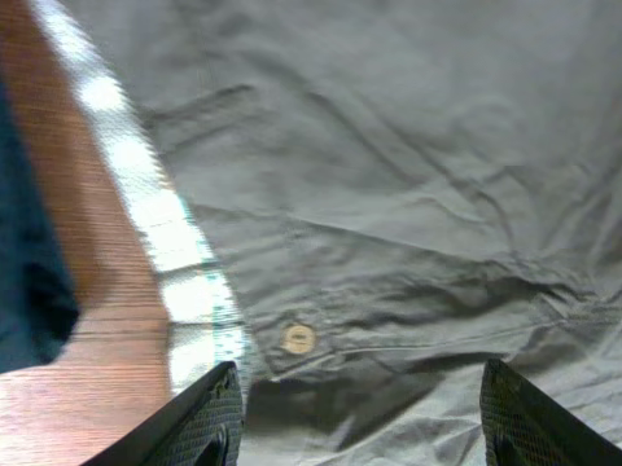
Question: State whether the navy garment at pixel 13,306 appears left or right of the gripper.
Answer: That's left.

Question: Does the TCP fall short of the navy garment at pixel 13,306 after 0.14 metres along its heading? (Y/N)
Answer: N

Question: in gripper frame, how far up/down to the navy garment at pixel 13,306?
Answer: Go 1.0 inches down.

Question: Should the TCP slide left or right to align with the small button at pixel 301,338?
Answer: Should be left.

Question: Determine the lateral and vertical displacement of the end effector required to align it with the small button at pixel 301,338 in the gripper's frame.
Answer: Go 1.4 inches left and 3.3 inches down.

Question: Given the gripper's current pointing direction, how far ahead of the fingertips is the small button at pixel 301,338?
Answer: 4.5 inches.

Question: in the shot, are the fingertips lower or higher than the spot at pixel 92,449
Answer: In the shot, the fingertips appear higher than the spot at pixel 92,449.

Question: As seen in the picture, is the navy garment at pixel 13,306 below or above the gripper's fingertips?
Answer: In the picture, the navy garment at pixel 13,306 is above the gripper's fingertips.

